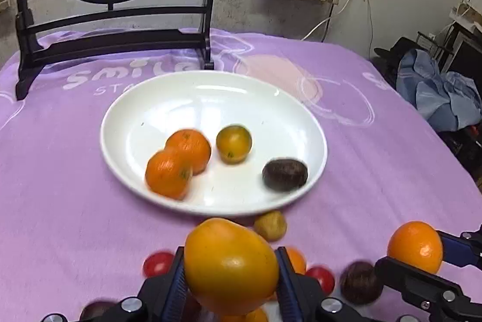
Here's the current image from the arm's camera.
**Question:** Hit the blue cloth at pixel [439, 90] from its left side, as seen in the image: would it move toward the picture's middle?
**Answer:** No

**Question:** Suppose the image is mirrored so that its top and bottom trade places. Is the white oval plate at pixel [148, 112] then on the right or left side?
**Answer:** Left

